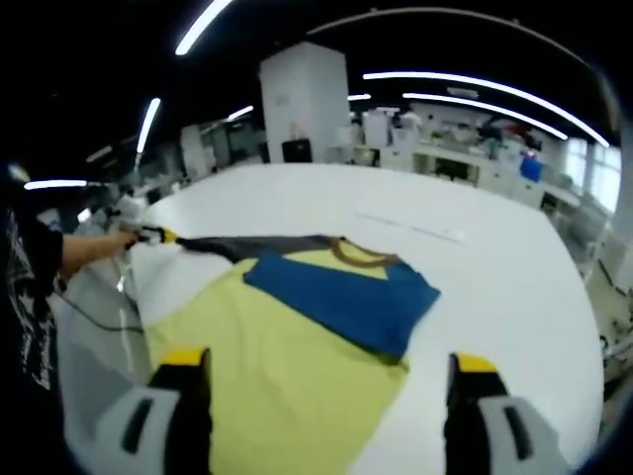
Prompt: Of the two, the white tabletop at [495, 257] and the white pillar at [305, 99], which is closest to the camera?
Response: The white tabletop sits closer.

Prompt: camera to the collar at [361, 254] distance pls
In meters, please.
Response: About 0.387 meters.

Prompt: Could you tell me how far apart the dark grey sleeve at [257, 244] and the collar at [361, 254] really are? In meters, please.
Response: I get 0.228 meters.

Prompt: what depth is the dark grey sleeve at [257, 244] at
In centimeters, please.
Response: Its depth is about 44.9 centimeters.

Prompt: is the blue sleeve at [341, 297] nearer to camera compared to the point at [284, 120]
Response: Yes

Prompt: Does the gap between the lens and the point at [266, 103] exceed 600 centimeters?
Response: No

